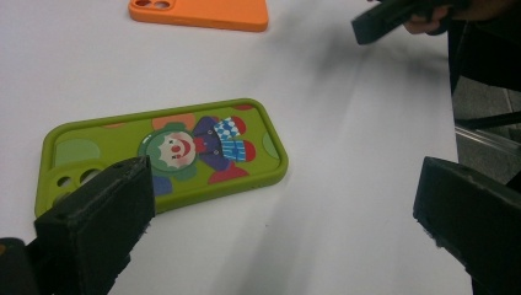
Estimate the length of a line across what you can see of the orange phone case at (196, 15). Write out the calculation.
Physical span ≈ 14.8 cm
Endpoints: (130, 15), (267, 15)
Apparent span = 267 - 130 = 137 px
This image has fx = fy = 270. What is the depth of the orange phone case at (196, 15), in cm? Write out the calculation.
Depth = focal length * physical span / apparent span = 270 * 14.8 / 137 = 29.2 cm
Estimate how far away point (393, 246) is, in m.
0.174
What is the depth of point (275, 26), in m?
0.317
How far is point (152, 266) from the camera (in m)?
0.146
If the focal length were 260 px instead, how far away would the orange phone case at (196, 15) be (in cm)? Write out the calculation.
Depth = focal length * physical span / apparent span = 260 * 14.8 / 137 = 28.1 cm
